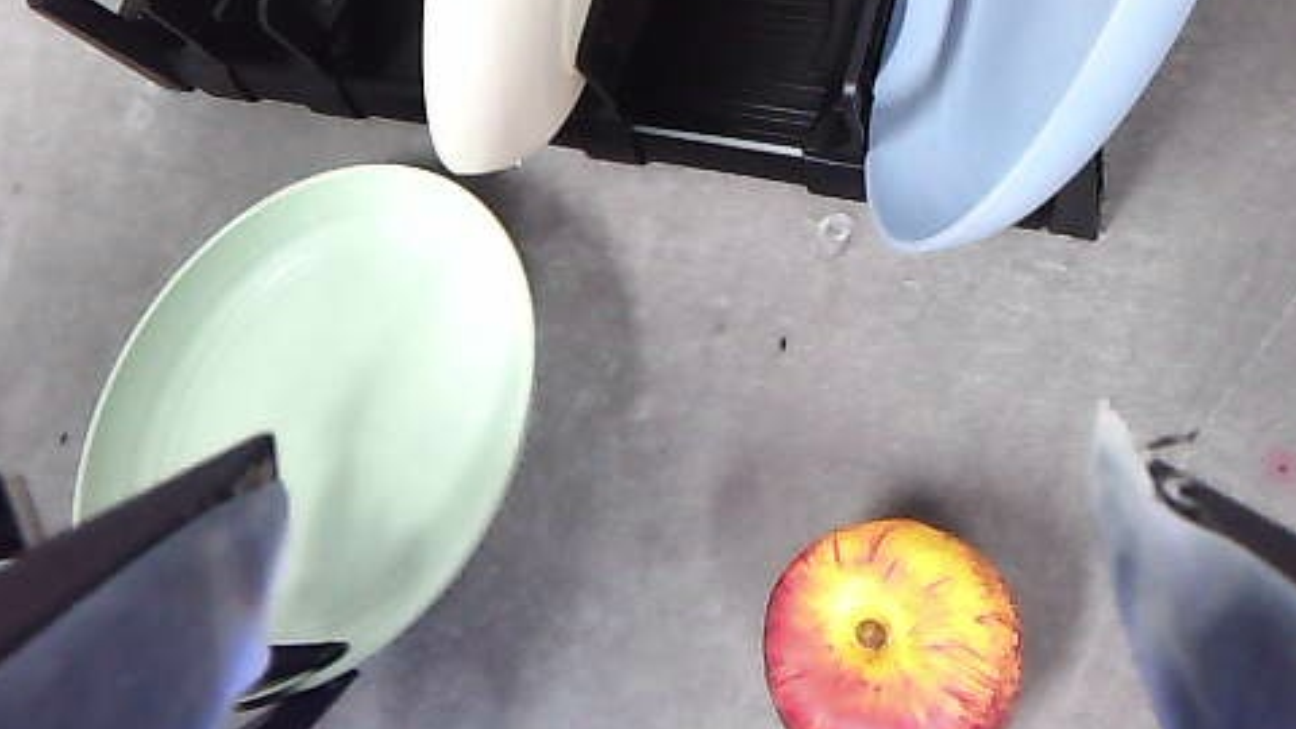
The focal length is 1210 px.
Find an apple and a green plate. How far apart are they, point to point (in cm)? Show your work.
Apple: pixel (889, 635), depth ≈ 32.7 cm
Green plate: pixel (349, 319), depth ≈ 47.1 cm
Offset across the image ≈ 20.1 cm
Depth offset = 47.1 − 32.7 = 14.4 cm
Straight-line distance = √(offset across the image² + depth offset²) = √(20.1² + 14.4²) = 24.7 cm
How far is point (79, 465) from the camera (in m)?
0.493
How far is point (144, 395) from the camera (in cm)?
46.6
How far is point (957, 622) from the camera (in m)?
0.319
